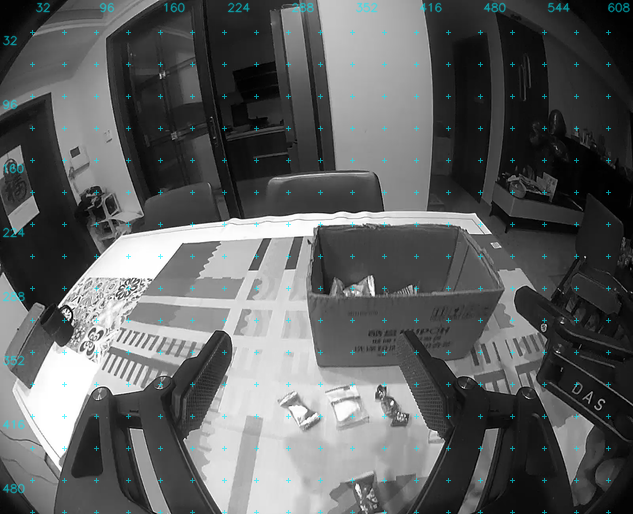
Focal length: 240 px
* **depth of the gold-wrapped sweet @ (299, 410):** 0.28 m
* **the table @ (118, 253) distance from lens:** 0.73 m
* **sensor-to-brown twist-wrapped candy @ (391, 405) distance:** 0.26 m
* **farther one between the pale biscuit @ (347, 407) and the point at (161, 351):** the point at (161, 351)
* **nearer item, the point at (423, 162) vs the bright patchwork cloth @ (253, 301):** the bright patchwork cloth @ (253, 301)
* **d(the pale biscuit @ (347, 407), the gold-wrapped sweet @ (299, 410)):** 0.06 m
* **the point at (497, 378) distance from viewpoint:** 0.27 m
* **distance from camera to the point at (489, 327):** 0.34 m
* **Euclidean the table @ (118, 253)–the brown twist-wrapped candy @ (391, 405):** 1.00 m
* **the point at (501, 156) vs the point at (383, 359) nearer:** the point at (383, 359)
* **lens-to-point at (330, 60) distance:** 0.94 m
